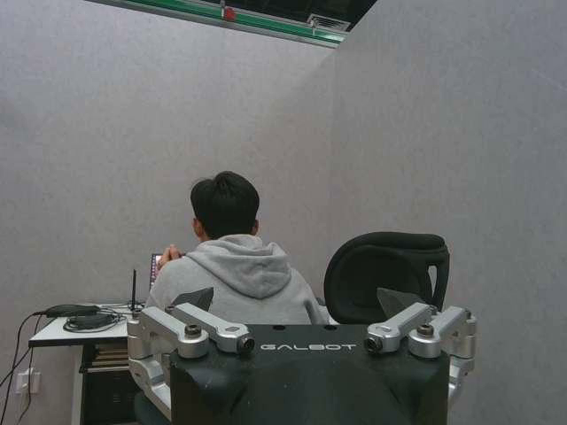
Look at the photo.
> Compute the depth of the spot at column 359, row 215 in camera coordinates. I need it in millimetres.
That's 1374 millimetres.
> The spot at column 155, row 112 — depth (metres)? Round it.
I'd say 1.47 metres.
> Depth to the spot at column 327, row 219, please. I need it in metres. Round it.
Estimated at 1.69 metres.
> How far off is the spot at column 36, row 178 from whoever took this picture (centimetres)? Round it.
It's about 133 centimetres away.
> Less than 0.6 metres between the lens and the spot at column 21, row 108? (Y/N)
N
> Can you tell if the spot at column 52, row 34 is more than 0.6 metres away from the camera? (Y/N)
Y
